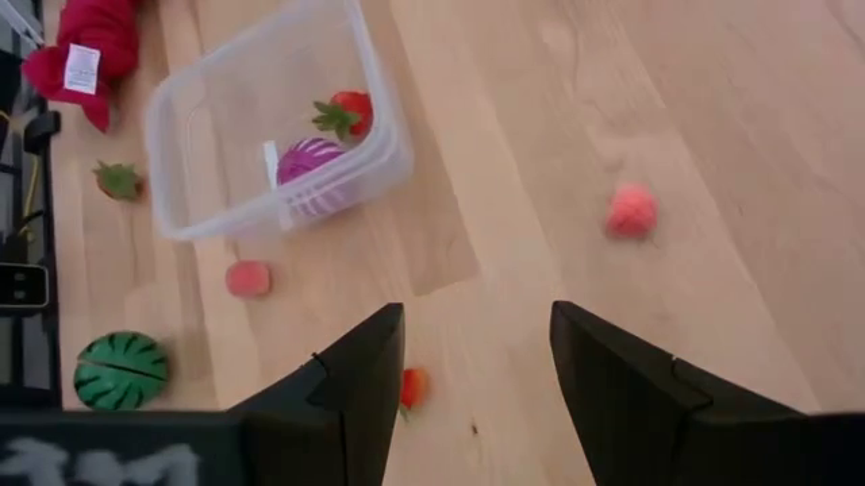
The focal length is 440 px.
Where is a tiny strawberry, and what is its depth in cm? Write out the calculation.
Position in the image: (415, 378)
Endpoints: (414, 369), (414, 408)
Size in the image = 408 - 369 = 39 px
Actual size ≈ 2.5 cm
Depth = focal length × actual size / size in the image = 440 × 2.5 / 39 = 28.2 cm
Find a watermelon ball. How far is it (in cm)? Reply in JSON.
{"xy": [122, 370], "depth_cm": 32.6}
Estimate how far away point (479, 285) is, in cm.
28.5
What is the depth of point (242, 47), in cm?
28.4
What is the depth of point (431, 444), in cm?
27.9
